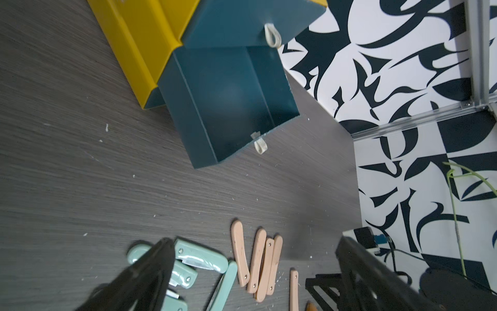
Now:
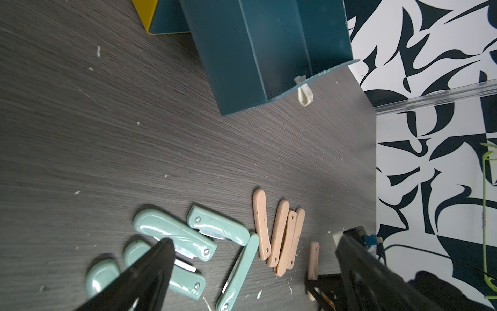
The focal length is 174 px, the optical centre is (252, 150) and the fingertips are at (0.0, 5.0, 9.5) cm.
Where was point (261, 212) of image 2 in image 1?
[238, 241]
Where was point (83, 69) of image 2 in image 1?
[95, 142]
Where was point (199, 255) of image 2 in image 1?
[182, 283]
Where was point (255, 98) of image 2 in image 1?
[210, 160]
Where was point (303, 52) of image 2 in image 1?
[264, 108]
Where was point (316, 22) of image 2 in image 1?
[270, 88]
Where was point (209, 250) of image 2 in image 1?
[190, 278]
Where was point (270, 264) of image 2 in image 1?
[249, 291]
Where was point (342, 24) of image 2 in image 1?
[287, 90]
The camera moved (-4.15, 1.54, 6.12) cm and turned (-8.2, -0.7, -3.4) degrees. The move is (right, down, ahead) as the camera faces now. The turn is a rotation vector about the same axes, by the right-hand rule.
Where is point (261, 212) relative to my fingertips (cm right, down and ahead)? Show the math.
Match in image 1: (238, 241)
Lens distortion: small
With the camera's turn undone = (238, 241) rotated by (8.2, 0.7, 3.4) degrees = (237, 210)
Parallax in x = 237 - 261 = -24 px
Pixels from centre = 237 - 252 = -15 px
Depth = (focal length * move right - pixels from centre * move ahead) / parallax = (174 * (-4.15) - (-15) * 6.12) / (-24) = (-722.1 - (-91.8)) / (-24) = -630.3 / (-24) = 26.3 cm
Right of the camera ~ 1.3 cm
Down from the camera ~ 8.8 cm
From the fingertips = (right, down, depth) - fingertips = (1.3, 8.8, 26.3) - (0.0, 5.0, 9.5) = (1.3, 3.8, 16.8) cm
Would closing now pinch that exact spot? no
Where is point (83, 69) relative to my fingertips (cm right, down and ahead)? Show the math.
Match in image 1: (95, 142)
Lens distortion: small, but non-square pixels can throw off triangulation
Depth ~ 15.4 cm
Right of the camera ~ -15.1 cm
Down from the camera ~ -6.7 cm
From the fingertips = (right, down, depth) - fingertips = (-15.1, -6.7, 15.4) - (0.0, 5.0, 9.5) = (-15.1, -11.7, 5.9) cm
Would closing now pinch that exact spot? no
